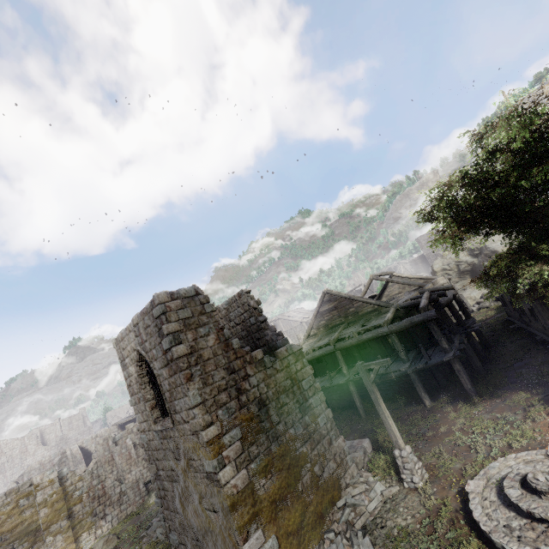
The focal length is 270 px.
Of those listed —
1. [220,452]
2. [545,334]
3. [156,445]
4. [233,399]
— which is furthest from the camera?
[545,334]

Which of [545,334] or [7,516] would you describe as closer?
[545,334]

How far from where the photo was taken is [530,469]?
799 cm

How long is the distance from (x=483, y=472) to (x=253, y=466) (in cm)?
752

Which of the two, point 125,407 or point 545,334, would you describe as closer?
point 545,334

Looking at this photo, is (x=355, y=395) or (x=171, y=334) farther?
(x=355, y=395)

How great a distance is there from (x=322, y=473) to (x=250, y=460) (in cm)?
361

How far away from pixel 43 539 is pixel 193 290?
23545 millimetres

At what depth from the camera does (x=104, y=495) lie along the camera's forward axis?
22.3 meters

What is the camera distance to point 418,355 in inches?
658

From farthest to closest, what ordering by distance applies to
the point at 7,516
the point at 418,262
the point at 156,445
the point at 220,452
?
1. the point at 418,262
2. the point at 7,516
3. the point at 156,445
4. the point at 220,452

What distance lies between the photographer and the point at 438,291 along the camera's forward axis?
68.7 ft

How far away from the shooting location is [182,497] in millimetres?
10547

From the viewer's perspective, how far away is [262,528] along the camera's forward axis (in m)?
8.69

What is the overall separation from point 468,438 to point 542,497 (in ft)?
15.7

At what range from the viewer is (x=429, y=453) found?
11.9 metres

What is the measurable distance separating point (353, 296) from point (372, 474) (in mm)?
11307

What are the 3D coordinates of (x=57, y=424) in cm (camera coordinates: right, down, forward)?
(-5214, 3589, 6581)

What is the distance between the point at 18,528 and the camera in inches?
733

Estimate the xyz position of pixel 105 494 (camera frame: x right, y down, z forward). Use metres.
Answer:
(-13.79, 17.91, 22.34)

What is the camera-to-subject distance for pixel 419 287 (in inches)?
1037

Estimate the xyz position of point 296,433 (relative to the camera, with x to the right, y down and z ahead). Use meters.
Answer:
(0.88, 6.40, 11.05)

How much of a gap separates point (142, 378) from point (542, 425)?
51.8ft
